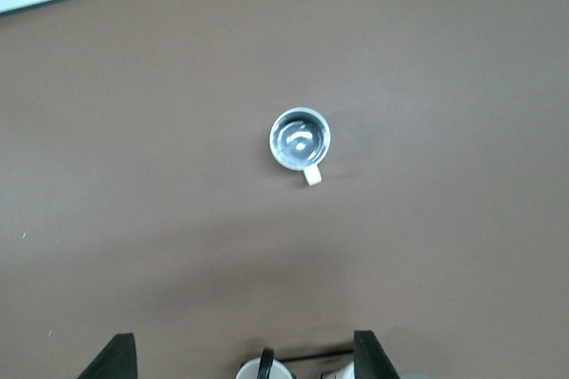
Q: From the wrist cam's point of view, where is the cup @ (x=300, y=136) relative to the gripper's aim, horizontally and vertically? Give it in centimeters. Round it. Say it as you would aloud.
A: right by six centimetres and up by twelve centimetres
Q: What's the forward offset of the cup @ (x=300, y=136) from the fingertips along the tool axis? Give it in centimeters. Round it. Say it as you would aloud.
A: forty-one centimetres
